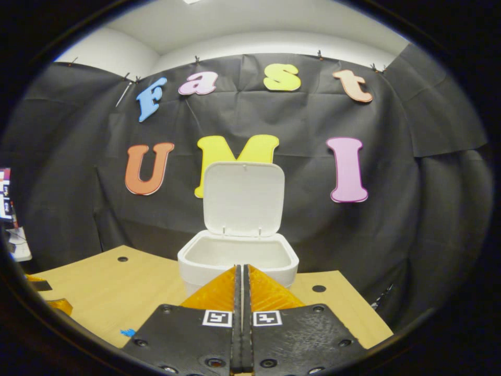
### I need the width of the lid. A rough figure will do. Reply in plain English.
The lid: about 18 centimetres.

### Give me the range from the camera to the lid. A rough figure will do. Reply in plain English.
38 centimetres.

